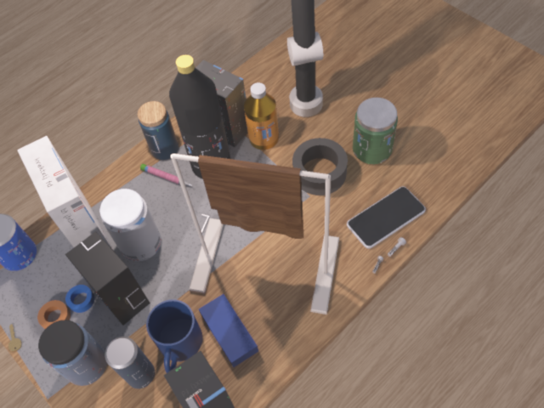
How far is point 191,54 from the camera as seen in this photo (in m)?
2.584

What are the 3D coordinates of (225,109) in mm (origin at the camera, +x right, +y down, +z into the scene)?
(-94, -193, 1234)

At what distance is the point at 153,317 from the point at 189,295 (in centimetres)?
11.2

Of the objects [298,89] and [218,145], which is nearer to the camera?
[218,145]

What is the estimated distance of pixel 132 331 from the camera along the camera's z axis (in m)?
1.135

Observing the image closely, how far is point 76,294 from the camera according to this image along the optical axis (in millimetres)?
1177

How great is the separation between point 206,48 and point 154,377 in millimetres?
1802

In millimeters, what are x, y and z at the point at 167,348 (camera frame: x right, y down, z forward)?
(-179, 246, 1034)

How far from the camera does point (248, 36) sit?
2.620 metres

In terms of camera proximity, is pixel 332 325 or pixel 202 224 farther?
pixel 202 224

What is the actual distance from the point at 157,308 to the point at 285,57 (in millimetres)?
715

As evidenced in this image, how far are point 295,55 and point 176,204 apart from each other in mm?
392

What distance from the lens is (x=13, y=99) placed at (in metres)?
2.517

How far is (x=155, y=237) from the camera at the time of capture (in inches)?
46.75

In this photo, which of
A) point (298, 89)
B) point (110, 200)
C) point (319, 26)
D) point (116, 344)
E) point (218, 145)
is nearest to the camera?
point (116, 344)

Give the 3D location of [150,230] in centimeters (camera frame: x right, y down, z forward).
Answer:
(-23.2, 5.1, 115.1)

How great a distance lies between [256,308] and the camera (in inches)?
45.03

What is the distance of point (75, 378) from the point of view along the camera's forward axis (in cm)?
104.3

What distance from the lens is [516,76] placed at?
4.580 feet

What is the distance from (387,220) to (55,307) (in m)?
0.666

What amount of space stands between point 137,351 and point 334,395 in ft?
3.235

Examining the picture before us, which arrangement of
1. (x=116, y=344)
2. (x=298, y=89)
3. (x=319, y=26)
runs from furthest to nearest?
(x=319, y=26) → (x=298, y=89) → (x=116, y=344)

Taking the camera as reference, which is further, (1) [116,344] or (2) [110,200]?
(2) [110,200]
